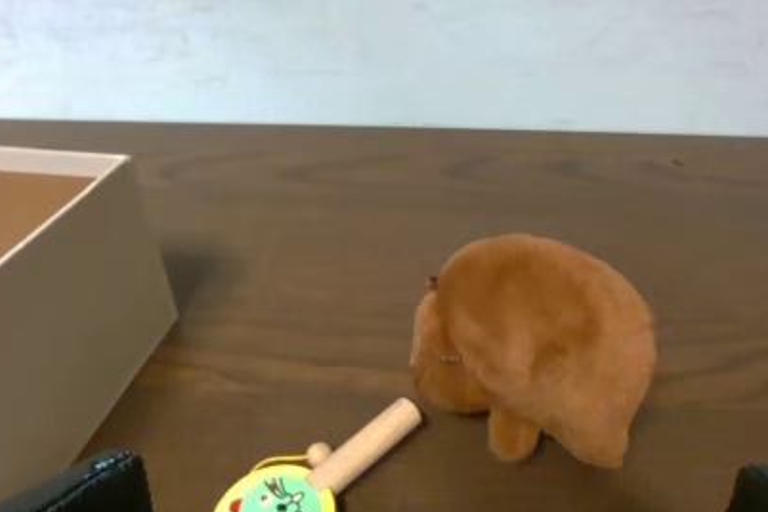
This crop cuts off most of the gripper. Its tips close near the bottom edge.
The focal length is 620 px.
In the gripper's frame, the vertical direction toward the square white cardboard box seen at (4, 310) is down.
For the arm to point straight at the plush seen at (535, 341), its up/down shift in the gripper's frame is 5.3 cm down.
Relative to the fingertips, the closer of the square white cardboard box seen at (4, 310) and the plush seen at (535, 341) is the plush.
